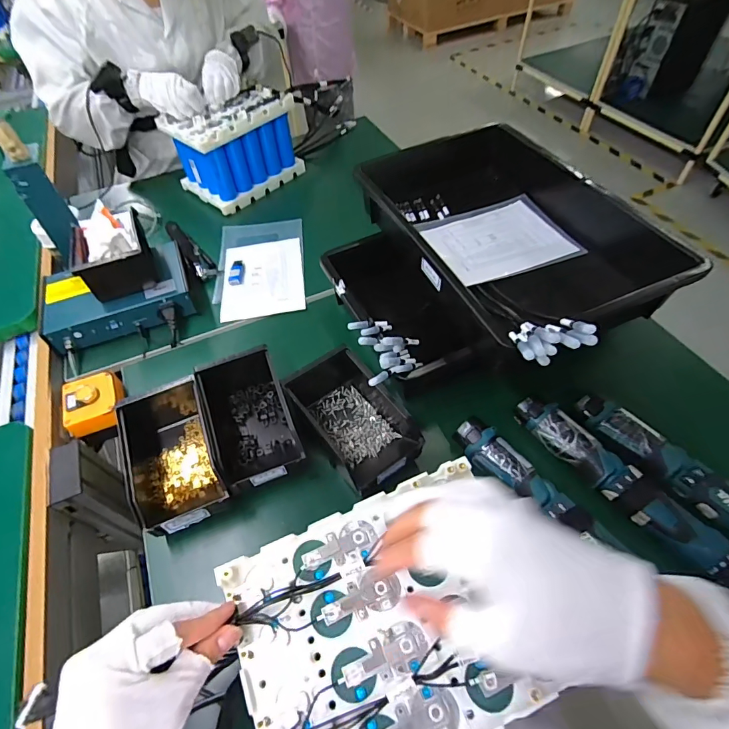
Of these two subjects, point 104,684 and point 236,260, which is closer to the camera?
point 104,684

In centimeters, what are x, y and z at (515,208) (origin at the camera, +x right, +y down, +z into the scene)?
(25.4, -26.2, 72.7)

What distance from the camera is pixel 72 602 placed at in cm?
46.4

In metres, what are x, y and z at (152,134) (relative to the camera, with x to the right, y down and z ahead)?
(-0.496, -0.535, 0.976)

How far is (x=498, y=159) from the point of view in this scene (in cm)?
75.7

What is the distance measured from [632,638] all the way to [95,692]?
296 millimetres

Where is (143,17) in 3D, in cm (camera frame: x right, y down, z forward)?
(-44.0, -68.7, 84.0)

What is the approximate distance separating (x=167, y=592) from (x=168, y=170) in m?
0.958

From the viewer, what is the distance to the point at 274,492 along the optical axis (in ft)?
1.756

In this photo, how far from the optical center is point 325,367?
2.096 ft

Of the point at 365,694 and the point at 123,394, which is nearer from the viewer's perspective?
the point at 365,694

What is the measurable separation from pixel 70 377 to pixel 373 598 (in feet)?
1.985

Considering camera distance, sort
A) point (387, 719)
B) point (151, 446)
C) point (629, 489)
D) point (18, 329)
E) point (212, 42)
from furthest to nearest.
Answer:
point (212, 42) → point (18, 329) → point (151, 446) → point (629, 489) → point (387, 719)

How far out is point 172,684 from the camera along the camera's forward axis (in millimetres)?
256

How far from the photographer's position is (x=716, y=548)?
1.412ft

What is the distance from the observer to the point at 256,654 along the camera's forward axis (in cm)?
29.9

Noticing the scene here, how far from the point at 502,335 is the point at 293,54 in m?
2.006

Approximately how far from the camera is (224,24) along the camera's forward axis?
3.074 feet

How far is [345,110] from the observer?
216.2 cm

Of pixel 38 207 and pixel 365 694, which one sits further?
pixel 38 207

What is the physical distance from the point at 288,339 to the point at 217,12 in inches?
30.68

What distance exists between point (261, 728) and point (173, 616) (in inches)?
3.78

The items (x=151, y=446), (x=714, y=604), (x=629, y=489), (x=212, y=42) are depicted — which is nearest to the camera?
(x=714, y=604)
